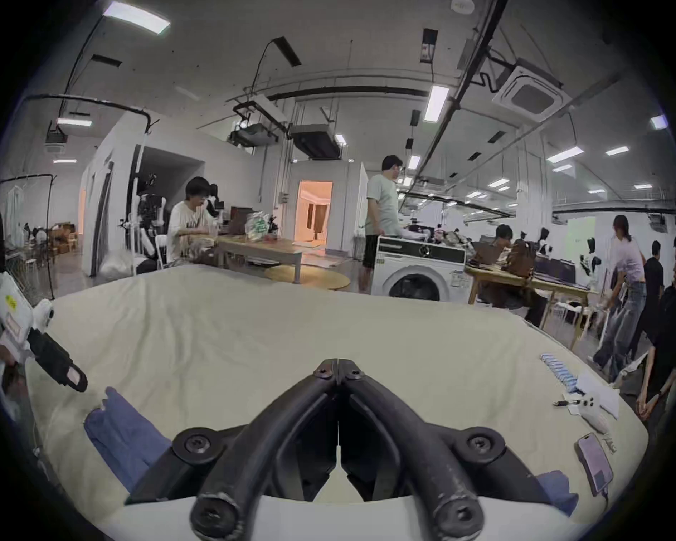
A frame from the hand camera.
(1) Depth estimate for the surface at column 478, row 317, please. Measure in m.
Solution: 0.752 m
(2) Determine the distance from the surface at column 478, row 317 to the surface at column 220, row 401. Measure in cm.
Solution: 95.8 cm
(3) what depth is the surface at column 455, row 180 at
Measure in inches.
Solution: 270.0 in
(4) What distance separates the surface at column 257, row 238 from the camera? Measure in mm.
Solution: 1204 mm
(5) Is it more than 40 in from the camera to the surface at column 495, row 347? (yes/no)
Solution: no
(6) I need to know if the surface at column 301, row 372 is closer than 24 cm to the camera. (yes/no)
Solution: no
